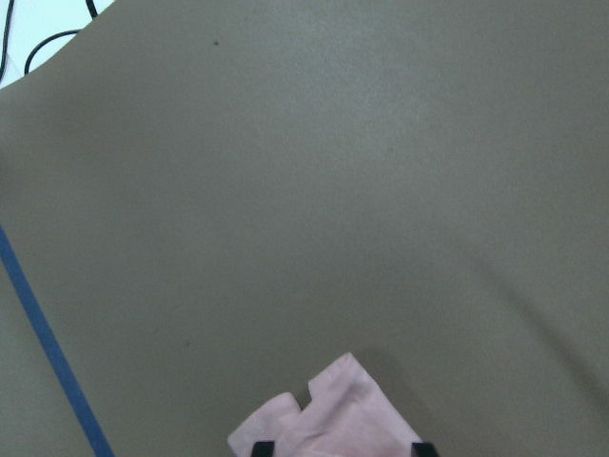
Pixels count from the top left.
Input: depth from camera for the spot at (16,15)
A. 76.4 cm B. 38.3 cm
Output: B
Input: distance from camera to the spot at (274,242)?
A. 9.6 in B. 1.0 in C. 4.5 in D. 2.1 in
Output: A
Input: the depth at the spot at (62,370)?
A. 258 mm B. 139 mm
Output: A
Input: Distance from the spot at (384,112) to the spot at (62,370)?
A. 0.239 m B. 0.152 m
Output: A
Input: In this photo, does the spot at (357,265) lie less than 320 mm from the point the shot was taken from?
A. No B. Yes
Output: B
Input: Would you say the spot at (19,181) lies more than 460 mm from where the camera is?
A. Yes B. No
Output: B
